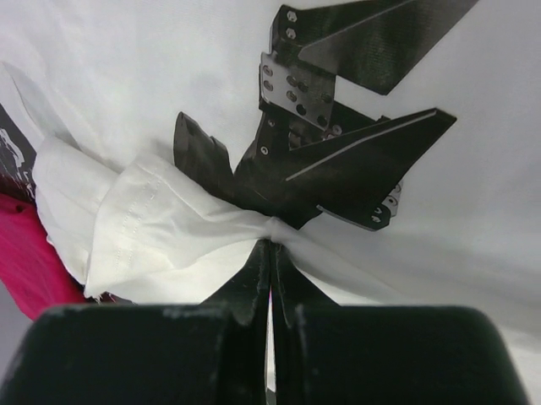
Input: Is the camera more than 5 in away from the spot at (97, 82)? (yes/no)
Output: yes
Input: Determine whether the spot at (349, 300) is positioned farther from the camera than the spot at (357, 101). (yes/no)
Output: yes
Input: The spot at (349, 300) to the spot at (85, 103), how far?
Output: 6.9 in
Input: Estimate the distance between the camera and the spot at (221, 44).
Output: 4.6 in
Input: The spot at (253, 164) or the spot at (381, 187), farther from camera?
Output: the spot at (253, 164)
